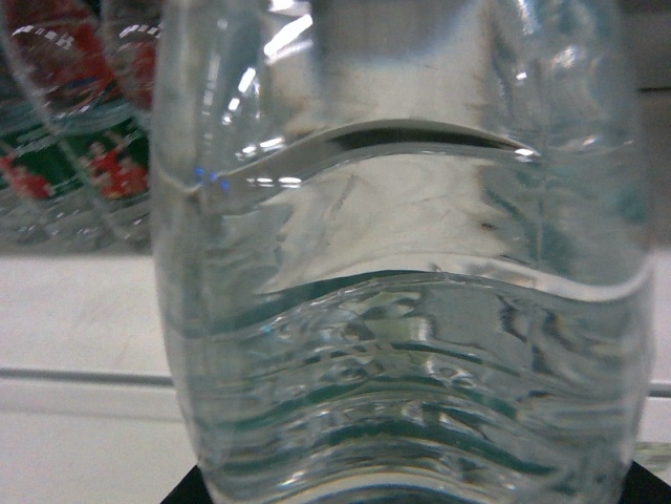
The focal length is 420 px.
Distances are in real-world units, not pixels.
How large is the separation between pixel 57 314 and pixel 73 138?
14.1 cm

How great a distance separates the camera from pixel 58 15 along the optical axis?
0.247 m

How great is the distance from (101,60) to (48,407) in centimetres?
23.4

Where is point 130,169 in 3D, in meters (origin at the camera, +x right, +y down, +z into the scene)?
(-0.156, -0.067, 0.303)

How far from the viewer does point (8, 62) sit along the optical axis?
0.843 feet

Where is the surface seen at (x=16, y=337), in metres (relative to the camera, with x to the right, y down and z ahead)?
(-0.248, 0.057, 0.313)

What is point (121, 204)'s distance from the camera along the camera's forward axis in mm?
318

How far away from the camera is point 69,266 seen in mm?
368

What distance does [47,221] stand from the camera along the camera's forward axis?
33.6 cm

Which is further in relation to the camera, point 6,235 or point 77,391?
point 6,235

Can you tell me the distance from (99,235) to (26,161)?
79 millimetres

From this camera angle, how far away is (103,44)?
251 mm

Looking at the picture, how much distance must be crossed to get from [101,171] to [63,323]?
4.81 inches

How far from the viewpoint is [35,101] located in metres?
0.271

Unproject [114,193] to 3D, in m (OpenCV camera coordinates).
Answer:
(-0.172, -0.051, 0.311)

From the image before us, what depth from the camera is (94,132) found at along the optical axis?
27.8 cm

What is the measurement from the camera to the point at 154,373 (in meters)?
0.279

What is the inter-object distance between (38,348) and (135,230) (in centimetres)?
11.0

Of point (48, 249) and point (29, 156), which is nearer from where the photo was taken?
point (29, 156)

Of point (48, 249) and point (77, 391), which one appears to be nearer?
point (77, 391)

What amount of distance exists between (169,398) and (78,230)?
17.5 centimetres
